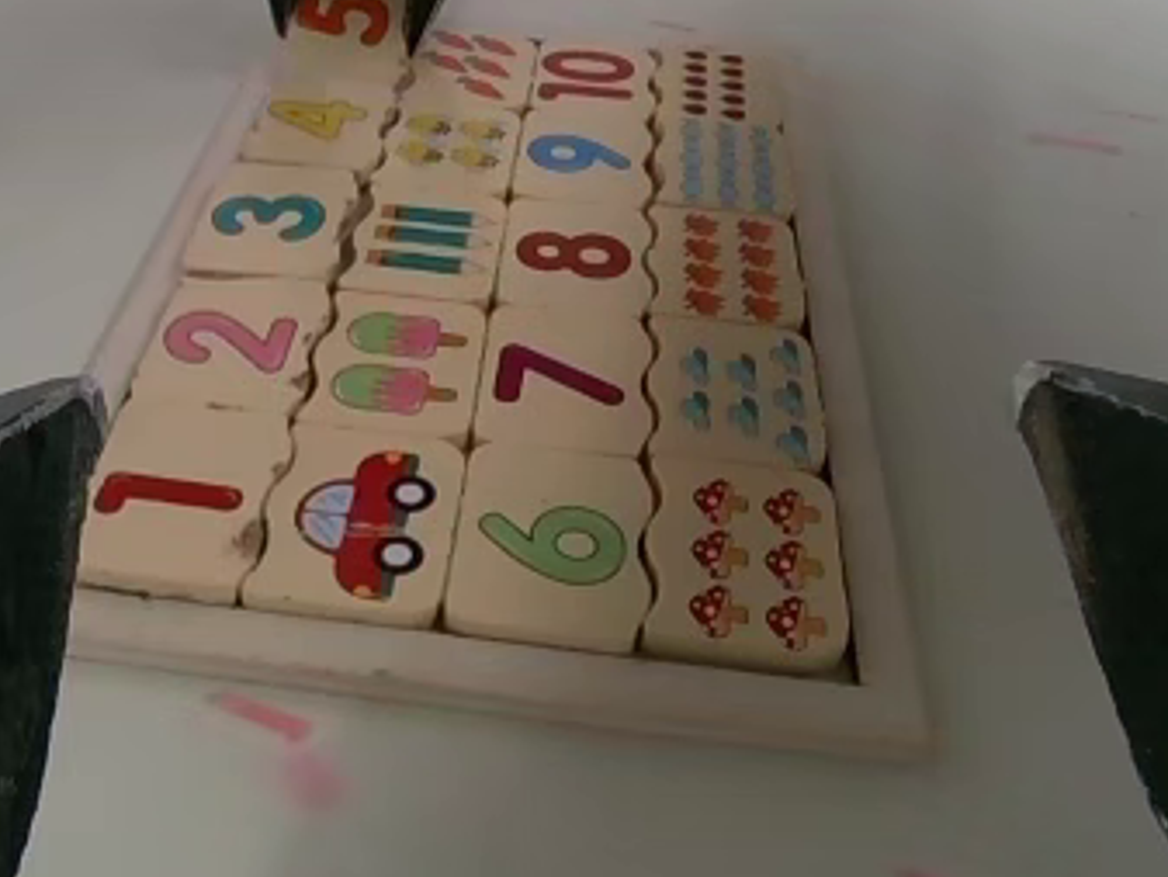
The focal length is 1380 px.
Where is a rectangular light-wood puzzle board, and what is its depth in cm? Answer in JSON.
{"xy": [480, 365], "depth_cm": 23.1}
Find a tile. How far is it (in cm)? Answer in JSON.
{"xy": [362, 511], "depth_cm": 20.3}
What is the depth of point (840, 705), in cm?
18.2
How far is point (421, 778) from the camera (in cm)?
17.3
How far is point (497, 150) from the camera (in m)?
0.29
